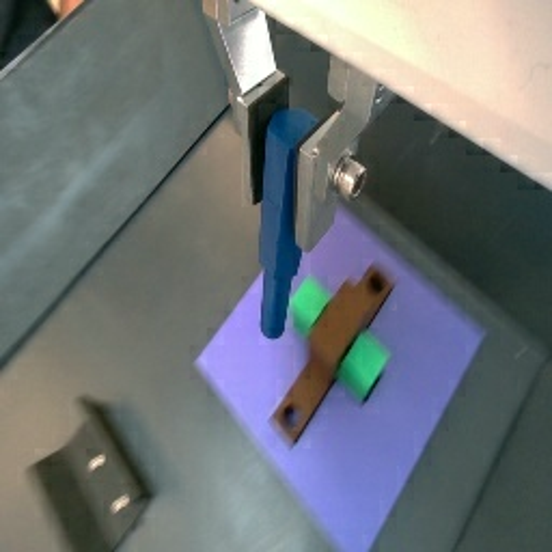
the depth at the blue peg near 279,227?
[A] 21 mm
[B] 40 mm
[C] 143 mm
[D] 75 mm
C
How much distance separates the camera from the board near 417,371?
[A] 527 mm
[B] 769 mm
[C] 248 mm
[D] 361 mm
D
Is the surface at 527,264 in excess of 560 mm from the lens?
[A] Yes
[B] No
B
how much further back is the surface at 188,108 compared to the surface at 466,447
[A] 172 mm
[B] 338 mm
[C] 88 mm
A
Please estimate how far the blue peg near 279,227 lies from the board near 417,371.
[A] 503 mm
[B] 159 mm
[C] 895 mm
[D] 283 mm
D
distance from the surface at 214,57 to the surface at 102,72?
[A] 177 mm
[B] 276 mm
[C] 432 mm
A
Looking at this photo, what's the depth of the surface at 214,57?
[A] 882 mm
[B] 563 mm
B
